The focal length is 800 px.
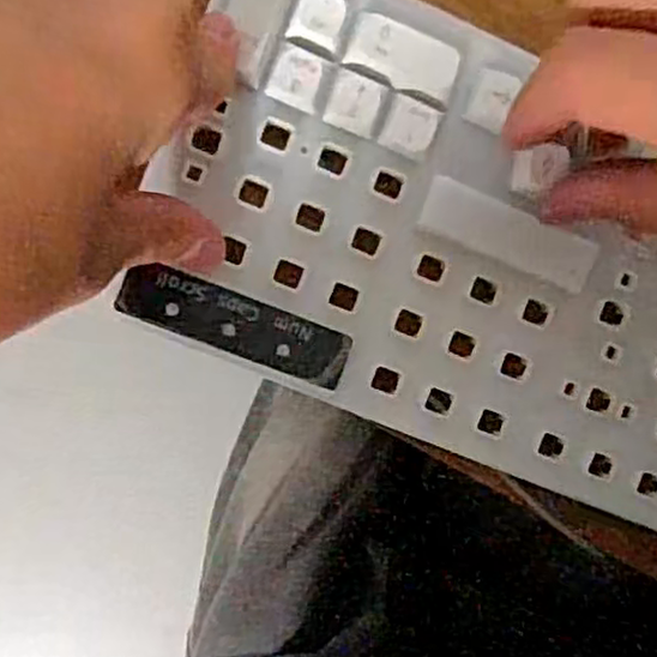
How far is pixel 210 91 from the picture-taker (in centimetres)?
24.5

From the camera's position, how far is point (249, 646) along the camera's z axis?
1.354 feet

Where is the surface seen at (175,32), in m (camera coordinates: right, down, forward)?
(-0.028, -0.055, 0.160)

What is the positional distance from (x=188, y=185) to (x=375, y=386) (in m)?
0.09

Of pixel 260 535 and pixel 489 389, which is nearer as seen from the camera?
pixel 489 389

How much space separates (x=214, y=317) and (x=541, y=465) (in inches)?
4.65

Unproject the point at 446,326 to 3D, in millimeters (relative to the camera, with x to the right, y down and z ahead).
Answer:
(39, 0, 262)

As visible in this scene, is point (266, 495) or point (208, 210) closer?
point (208, 210)

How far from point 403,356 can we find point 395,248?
0.114 ft

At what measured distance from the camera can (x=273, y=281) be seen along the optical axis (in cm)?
25.8

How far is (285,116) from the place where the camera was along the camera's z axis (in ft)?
0.85

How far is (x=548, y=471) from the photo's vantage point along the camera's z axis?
26.4cm

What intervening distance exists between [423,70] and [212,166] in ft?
0.24

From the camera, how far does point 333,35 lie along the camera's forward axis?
0.834ft

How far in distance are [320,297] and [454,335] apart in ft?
0.15

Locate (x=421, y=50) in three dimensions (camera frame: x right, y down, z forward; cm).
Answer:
(2.9, -8.4, 25.6)

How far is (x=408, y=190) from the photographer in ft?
0.85

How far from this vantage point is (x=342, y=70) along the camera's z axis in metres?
0.26

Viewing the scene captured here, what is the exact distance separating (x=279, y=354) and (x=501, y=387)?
7.4 cm

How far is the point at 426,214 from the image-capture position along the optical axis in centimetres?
25.9
